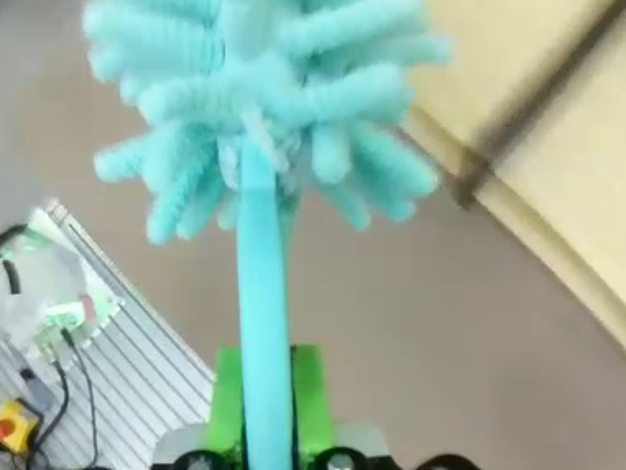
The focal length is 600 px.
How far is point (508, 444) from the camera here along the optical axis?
2.327 feet

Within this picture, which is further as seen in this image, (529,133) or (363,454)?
(529,133)

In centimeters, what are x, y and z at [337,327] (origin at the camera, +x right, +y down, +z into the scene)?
(3.3, 11.9, 76.2)

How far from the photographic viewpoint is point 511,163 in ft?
1.273

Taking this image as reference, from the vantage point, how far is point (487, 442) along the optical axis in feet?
2.349

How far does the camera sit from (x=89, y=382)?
38.92 inches

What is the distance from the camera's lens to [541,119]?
0.384m

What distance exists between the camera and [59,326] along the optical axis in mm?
953

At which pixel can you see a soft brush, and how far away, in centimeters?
(252,50), 11.2 centimeters

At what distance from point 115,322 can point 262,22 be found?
947mm

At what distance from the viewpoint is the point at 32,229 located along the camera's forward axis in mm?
1021

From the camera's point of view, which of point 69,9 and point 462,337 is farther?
point 69,9

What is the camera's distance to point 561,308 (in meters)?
0.698

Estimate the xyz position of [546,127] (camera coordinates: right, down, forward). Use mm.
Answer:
(161, -73, 383)

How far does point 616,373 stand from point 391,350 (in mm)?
298

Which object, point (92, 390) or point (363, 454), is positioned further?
point (92, 390)

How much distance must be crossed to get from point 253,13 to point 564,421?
0.730 m

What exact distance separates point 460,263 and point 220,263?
0.316 metres
